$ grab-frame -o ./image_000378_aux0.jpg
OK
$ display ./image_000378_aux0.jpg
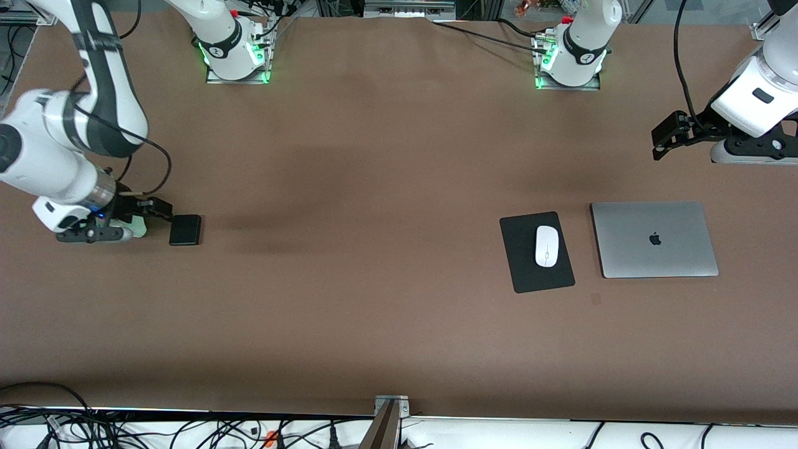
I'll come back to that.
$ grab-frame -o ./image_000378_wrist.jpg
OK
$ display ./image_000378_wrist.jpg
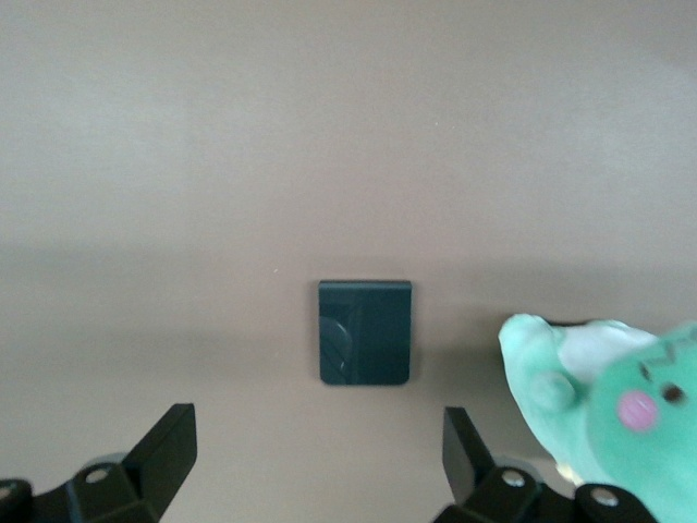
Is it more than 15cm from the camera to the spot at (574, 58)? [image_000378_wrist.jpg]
Yes.
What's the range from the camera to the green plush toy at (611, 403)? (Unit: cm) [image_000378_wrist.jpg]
20.6cm or so.
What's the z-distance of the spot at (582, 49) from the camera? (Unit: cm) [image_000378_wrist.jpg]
The camera is 30.1cm from the spot at (582, 49).
